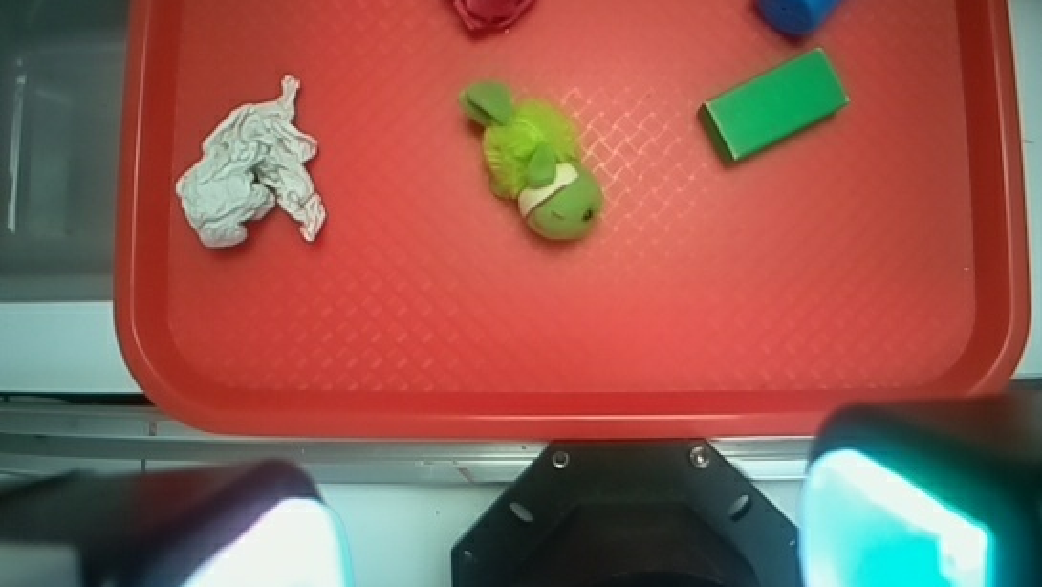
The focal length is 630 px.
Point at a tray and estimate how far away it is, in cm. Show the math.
Pixel: (574, 406)
Edges: (123, 124), (1016, 124)
Span in pixels = 1016 - 123 = 893 px
True span ≈ 41.3 cm
Depth = focal length × true span / span in pixels = 630 × 41.3 / 893 = 29.1 cm
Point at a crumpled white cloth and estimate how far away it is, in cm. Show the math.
Pixel: (247, 169)
Edges: (181, 174), (314, 156)
Span in pixels = √((314 - 181)² + (174 - 156)²) = 134 px
True span ≈ 6.0 cm
Depth = focal length × true span / span in pixels = 630 × 6.0 / 134 = 28.2 cm
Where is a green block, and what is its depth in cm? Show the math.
Pixel: (773, 104)
Edges: (759, 74), (790, 136)
Span in pixels = √((790 - 759)² + (136 - 74)²) = 69 px
True span ≈ 3.1 cm
Depth = focal length × true span / span in pixels = 630 × 3.1 / 69 = 28.3 cm
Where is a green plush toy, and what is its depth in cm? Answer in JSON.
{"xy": [534, 163], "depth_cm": 26.0}
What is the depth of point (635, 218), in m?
0.291
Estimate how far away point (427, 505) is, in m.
0.283
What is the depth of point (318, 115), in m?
0.291
